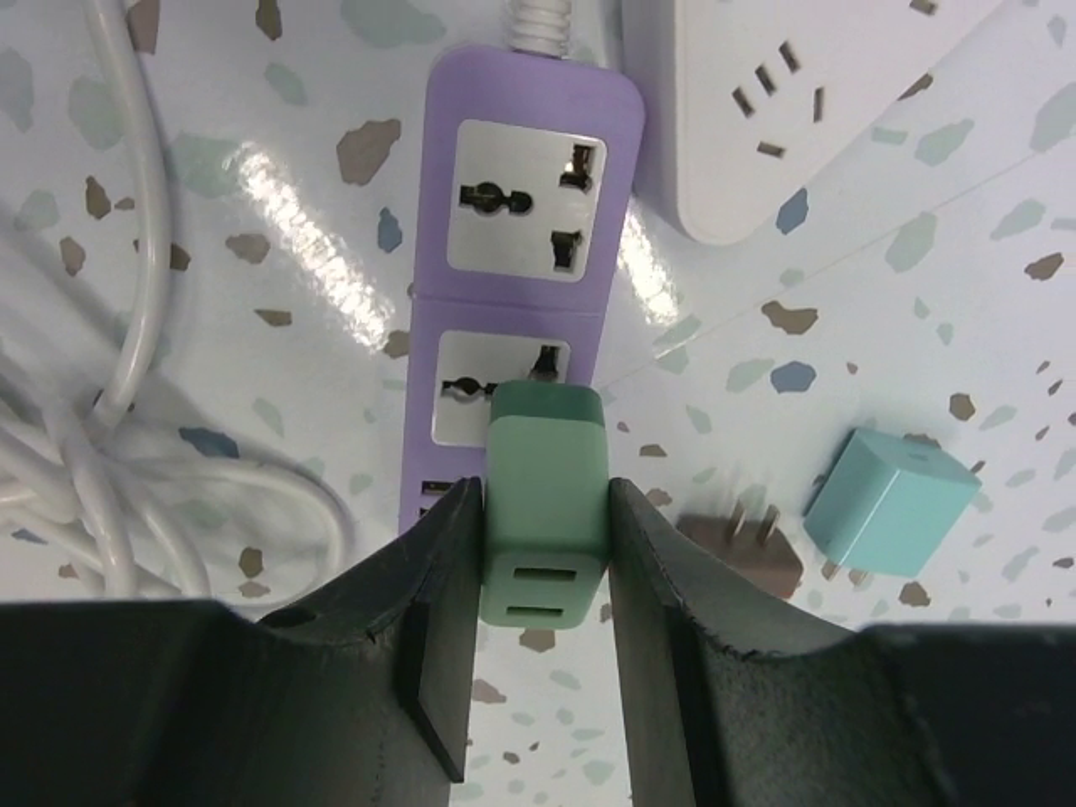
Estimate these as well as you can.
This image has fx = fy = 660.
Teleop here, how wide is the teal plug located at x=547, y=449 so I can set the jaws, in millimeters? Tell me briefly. The teal plug located at x=547, y=449 measures 24 millimeters across.
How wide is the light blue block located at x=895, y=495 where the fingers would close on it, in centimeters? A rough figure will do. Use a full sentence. A gripper closing on the light blue block located at x=895, y=495 needs an opening of about 4 centimeters.
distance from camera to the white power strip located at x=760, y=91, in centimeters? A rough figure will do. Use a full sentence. From the lens, the white power strip located at x=760, y=91 is about 14 centimeters away.
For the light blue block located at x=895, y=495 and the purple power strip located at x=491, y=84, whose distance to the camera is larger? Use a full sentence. Comparing the purple power strip located at x=491, y=84 and the light blue block located at x=895, y=495, the more distant object is the light blue block.
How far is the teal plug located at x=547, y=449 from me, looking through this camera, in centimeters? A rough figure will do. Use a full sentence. The camera sees the teal plug located at x=547, y=449 at a depth of 14 centimeters.
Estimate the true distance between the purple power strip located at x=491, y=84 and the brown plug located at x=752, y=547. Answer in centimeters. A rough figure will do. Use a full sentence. distance from the purple power strip located at x=491, y=84 to the brown plug located at x=752, y=547 is roughly 17 centimeters
